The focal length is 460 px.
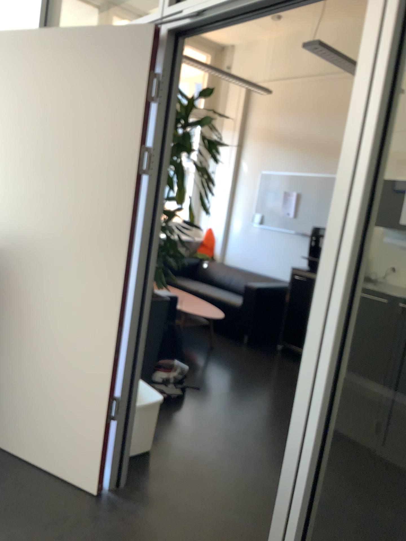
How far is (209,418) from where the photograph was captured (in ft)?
10.1

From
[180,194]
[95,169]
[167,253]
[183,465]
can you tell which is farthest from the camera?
[167,253]

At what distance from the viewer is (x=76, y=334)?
2.12m

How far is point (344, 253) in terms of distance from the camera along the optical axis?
1.25 meters

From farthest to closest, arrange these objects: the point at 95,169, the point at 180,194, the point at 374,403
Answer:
the point at 374,403
the point at 180,194
the point at 95,169

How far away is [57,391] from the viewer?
2197 mm

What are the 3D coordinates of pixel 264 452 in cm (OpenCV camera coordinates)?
(36, 109, 272)

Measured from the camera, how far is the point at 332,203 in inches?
50.6

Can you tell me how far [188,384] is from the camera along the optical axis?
3.52m

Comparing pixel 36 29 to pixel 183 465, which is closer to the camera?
pixel 36 29

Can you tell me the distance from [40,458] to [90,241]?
1.13 m

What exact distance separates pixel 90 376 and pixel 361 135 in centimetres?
155

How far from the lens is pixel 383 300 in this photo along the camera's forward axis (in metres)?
3.95

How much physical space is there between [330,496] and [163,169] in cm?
189

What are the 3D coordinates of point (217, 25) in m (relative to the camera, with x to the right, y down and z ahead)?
(0.05, -0.91, 1.71)

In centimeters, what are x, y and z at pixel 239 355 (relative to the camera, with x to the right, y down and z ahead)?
(34, 84, 445)

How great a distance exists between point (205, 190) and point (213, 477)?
5.59 ft

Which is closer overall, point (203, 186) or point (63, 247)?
point (63, 247)

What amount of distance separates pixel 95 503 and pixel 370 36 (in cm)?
211

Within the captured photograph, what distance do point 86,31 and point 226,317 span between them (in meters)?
3.31

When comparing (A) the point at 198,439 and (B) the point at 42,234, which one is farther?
(A) the point at 198,439

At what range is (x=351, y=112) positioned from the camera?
4.06ft

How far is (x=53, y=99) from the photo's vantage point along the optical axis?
2096 millimetres
